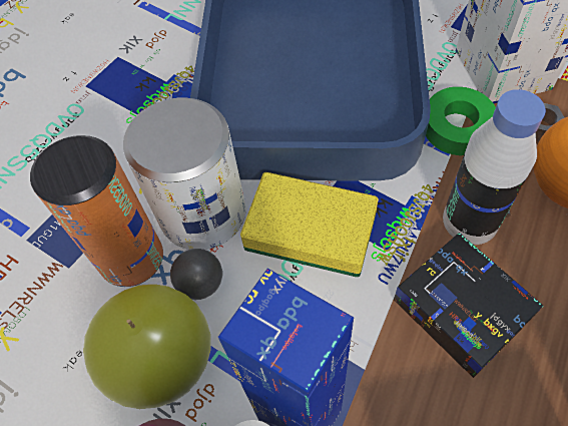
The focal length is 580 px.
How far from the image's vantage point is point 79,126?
1.845 ft

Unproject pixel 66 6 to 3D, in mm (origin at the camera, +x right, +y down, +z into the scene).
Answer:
(-234, -223, 649)

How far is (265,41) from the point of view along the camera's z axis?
0.604 metres

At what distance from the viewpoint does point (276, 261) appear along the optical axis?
47.9cm

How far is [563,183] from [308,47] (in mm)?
288

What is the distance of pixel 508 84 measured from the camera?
0.529 meters

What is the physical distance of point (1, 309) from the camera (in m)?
0.472

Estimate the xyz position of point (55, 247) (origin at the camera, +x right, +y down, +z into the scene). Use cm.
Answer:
(-18.9, 2.9, 49.8)

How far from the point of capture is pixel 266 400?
31.1 cm

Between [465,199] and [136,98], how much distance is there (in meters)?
0.331

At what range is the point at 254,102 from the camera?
1.846ft

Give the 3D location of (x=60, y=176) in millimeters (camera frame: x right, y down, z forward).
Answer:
(-137, -22, 368)

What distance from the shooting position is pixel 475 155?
0.395m

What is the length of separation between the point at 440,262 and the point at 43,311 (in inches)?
12.30

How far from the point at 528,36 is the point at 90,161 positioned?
363 mm

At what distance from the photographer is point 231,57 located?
59.4 cm
